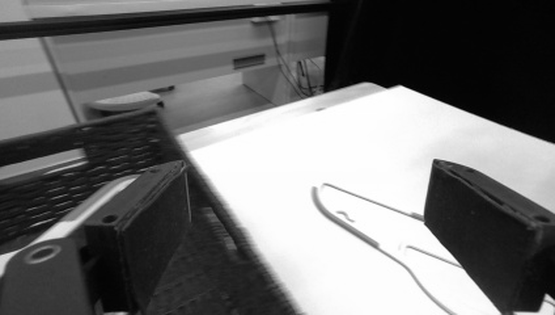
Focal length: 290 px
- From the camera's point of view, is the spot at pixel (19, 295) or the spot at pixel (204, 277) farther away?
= spot at pixel (204, 277)
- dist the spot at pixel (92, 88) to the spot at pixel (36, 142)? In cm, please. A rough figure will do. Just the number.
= 115
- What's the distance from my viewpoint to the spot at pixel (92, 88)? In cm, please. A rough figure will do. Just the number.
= 124
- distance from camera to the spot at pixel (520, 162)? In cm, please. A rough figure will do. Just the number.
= 48
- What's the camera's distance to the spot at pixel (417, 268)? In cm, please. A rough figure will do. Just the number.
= 31
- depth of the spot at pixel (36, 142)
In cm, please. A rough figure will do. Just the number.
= 29
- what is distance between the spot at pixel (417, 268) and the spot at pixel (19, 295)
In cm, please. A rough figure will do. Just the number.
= 34
